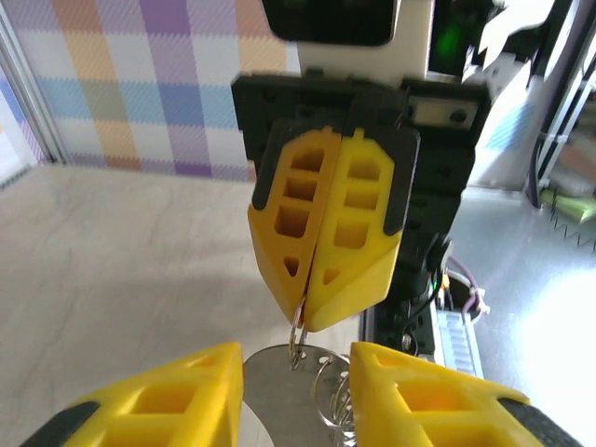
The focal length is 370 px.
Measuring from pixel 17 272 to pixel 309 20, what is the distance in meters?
0.605

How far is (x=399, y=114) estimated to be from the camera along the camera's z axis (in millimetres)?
129

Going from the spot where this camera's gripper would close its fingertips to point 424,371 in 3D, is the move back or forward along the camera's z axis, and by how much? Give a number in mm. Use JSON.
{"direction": "back", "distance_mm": 19}

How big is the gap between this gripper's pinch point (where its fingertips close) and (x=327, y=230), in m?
0.041

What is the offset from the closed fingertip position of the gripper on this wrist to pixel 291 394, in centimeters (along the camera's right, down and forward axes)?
(-0.1, 2.1, 2.8)

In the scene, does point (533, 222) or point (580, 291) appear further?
point (533, 222)

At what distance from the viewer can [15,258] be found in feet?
1.836

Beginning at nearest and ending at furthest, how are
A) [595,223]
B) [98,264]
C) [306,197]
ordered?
1. [306,197]
2. [98,264]
3. [595,223]

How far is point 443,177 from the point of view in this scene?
15.6cm

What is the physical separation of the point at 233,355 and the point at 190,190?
66.3 centimetres

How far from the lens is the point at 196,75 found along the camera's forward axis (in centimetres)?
70.7

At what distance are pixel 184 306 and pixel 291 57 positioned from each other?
46.5cm

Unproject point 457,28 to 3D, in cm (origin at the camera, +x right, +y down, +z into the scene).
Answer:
(10.0, -11.9, 21.9)

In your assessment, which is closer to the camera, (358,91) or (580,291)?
(358,91)

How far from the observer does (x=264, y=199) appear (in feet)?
0.398

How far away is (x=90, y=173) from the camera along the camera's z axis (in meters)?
0.767

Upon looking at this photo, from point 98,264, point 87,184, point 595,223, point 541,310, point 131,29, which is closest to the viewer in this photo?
point 541,310

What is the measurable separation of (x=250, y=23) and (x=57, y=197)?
48.4cm

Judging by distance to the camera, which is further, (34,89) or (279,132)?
(34,89)

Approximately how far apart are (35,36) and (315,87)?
836 millimetres

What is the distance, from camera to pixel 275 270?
0.113 metres

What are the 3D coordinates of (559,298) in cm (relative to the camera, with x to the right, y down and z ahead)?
(36.3, 10.0, 49.2)

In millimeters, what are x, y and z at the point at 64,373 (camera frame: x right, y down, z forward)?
(-259, 169, 411)

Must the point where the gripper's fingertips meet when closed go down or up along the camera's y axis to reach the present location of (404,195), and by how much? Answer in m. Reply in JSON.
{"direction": "up", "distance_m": 0.045}

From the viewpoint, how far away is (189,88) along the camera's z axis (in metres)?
0.726

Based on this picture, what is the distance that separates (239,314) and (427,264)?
0.796 feet

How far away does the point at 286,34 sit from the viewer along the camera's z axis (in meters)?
0.126
